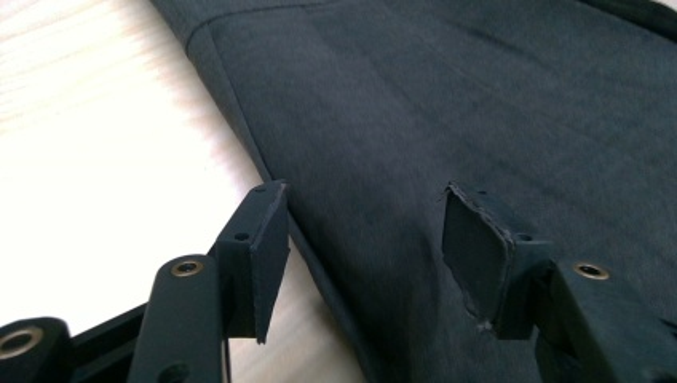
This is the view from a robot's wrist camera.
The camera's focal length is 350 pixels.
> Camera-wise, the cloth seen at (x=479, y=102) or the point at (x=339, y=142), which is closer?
point at (x=339, y=142)
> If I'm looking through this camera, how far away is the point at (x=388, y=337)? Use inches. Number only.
3.7
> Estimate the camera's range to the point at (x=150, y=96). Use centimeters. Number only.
16.9
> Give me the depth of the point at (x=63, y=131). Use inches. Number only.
6.0
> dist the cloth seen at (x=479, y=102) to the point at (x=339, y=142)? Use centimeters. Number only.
8.0
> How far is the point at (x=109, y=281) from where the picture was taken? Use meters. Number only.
0.125
